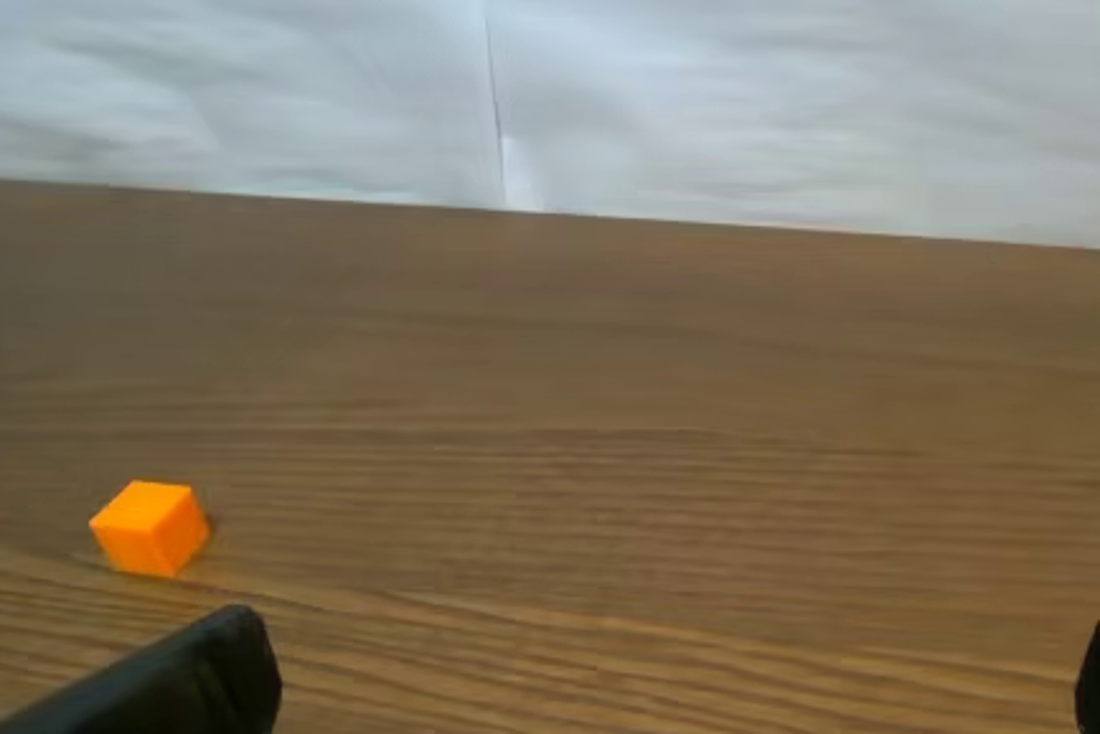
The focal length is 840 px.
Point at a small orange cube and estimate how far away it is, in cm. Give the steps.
Position in the image: (151, 527)
Opposite edges: (113, 565), (192, 494)
Apparent size = sqrt((192 - 113)**2 + (565 - 494)**2) = 106 px
Actual size ~ 4.0 cm
Depth = focal length * actual size / apparent size = 840 * 4.0 / 106 = 31.7 cm
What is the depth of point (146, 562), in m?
0.326
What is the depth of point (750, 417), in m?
0.424
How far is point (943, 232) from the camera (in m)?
0.605
